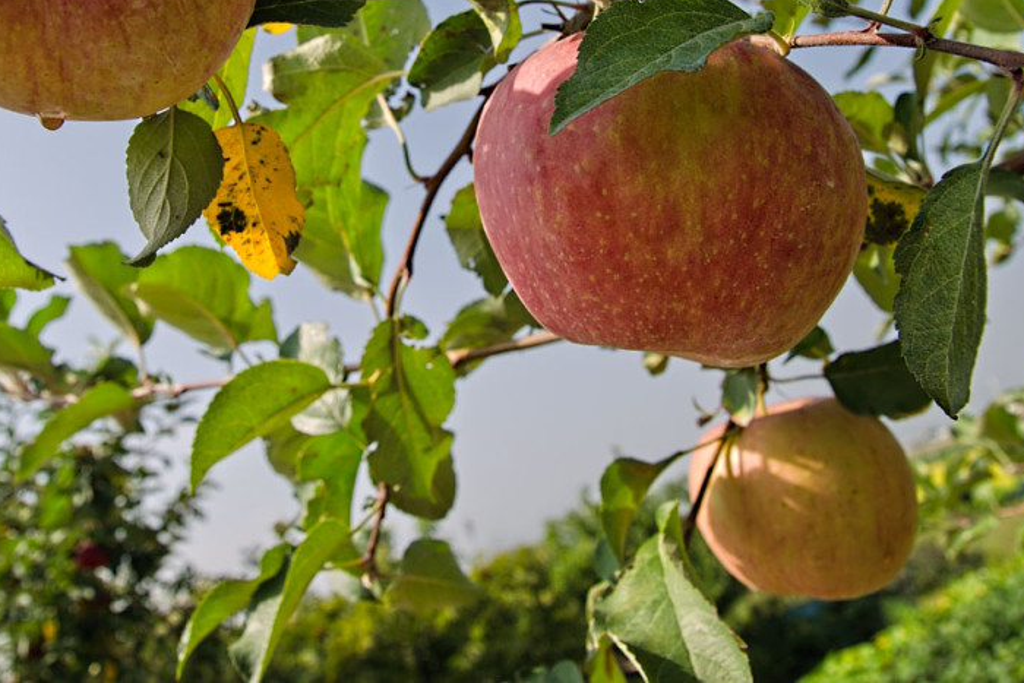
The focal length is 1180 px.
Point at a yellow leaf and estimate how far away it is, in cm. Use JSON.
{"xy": [256, 199], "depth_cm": 32.7}
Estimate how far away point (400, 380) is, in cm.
41.3
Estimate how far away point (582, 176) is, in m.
0.273
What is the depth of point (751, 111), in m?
0.270
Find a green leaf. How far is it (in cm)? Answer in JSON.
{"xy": [945, 287], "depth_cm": 24.4}
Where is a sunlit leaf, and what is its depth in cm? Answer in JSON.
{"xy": [648, 46], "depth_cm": 22.0}
